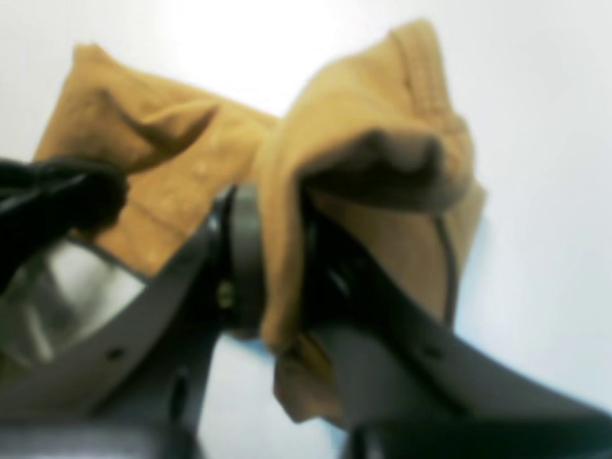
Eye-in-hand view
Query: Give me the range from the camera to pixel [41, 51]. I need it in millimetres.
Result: Approximately 236 millimeters.
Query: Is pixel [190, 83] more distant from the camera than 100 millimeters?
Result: Yep.
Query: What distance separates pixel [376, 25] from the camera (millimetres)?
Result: Approximately 225 millimeters.
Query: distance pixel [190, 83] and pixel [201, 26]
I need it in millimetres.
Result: Approximately 38 millimeters.
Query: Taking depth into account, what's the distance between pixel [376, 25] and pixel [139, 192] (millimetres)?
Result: Approximately 186 millimeters.
